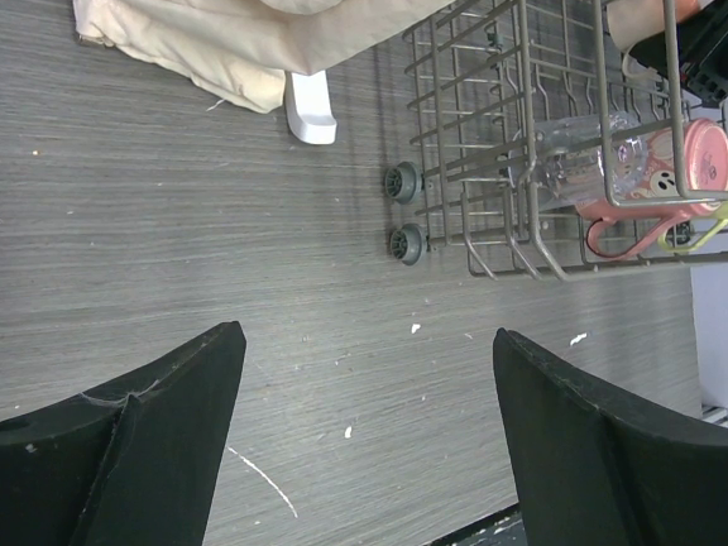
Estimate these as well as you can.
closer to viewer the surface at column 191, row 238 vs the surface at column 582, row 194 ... The surface at column 191, row 238.
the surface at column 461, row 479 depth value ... 45.6 cm.
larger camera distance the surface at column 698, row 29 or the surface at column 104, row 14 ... The surface at column 698, row 29.
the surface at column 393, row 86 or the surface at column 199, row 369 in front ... The surface at column 199, row 369.
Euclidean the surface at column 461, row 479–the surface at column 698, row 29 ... 47.8 cm.
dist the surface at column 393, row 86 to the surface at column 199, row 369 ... 38.3 cm.
